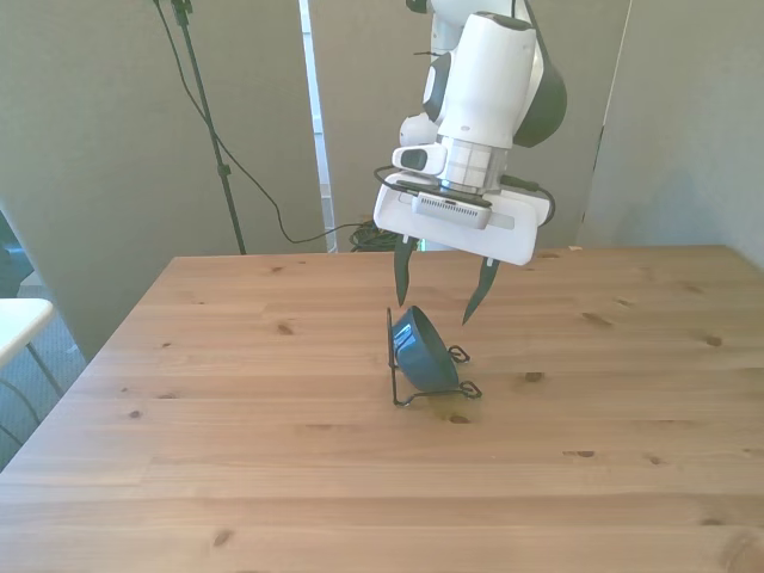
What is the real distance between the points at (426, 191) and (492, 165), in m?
0.08
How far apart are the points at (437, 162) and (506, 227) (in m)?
0.11
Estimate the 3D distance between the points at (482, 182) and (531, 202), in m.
0.06
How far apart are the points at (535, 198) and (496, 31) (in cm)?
18.0
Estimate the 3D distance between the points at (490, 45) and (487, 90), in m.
0.04
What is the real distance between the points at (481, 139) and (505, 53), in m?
0.08
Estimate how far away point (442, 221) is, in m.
0.56
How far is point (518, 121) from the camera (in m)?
0.58
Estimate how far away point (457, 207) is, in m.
0.56
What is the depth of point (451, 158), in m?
0.52
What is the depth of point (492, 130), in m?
0.50
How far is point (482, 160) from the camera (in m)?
0.51
